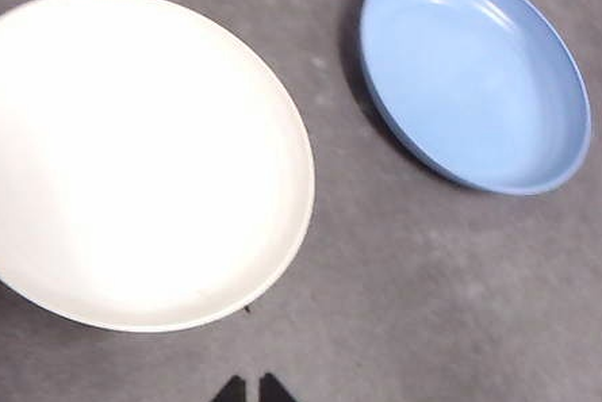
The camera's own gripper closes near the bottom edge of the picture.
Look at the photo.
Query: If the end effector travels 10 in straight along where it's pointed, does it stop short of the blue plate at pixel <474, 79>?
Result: yep
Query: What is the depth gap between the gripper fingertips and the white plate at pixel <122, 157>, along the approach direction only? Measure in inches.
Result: Still 9.3 in.
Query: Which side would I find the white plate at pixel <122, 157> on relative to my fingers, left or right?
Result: Easy: left.
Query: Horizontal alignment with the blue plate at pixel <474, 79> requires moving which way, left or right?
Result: Right, no doubt.
